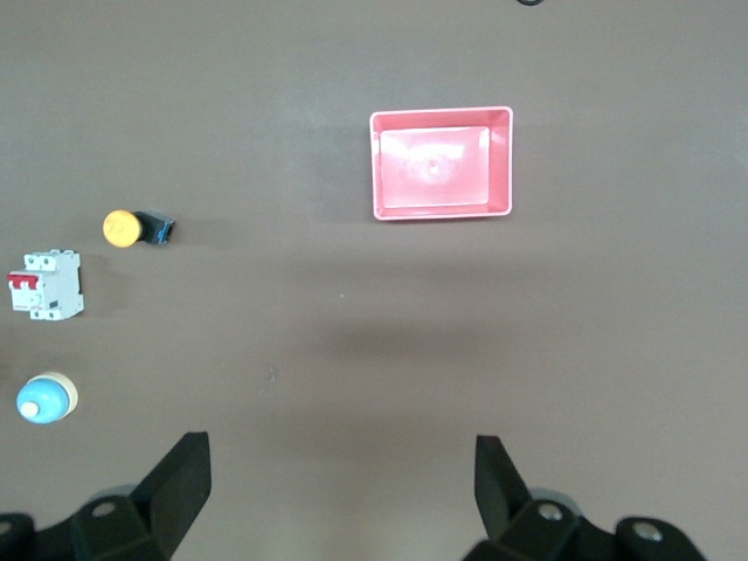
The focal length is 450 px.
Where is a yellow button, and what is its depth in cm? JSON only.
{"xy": [123, 228], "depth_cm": 47.5}
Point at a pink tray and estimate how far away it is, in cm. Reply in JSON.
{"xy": [440, 160], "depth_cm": 52.8}
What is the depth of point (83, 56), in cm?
51.3
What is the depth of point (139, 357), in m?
0.59
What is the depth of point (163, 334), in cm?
57.9
